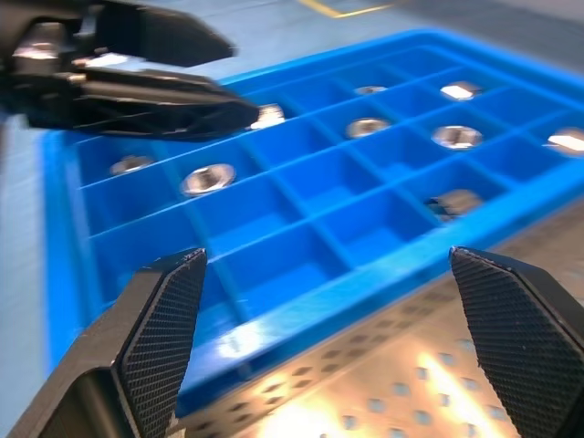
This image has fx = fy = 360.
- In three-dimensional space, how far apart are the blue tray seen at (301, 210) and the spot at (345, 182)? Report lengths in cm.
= 6.0
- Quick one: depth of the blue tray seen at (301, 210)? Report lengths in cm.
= 20.2
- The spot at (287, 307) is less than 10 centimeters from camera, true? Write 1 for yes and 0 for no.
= 0
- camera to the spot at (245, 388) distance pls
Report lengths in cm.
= 14.6
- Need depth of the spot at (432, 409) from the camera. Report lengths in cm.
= 16.0
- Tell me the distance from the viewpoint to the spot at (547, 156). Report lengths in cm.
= 21.1
